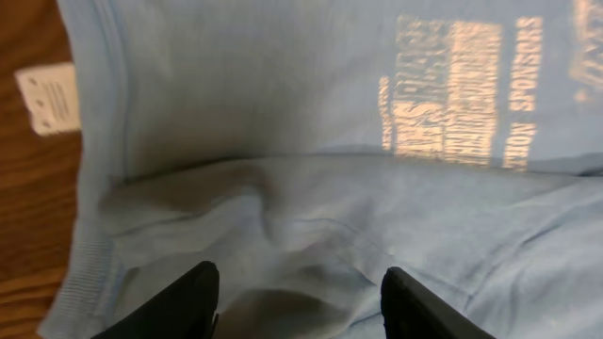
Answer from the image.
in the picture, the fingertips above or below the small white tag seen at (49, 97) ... below
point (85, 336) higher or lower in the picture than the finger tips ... lower
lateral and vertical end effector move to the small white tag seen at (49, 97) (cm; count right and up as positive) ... [-10.5, 4.4]
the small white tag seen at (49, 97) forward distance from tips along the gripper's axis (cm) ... 5.6
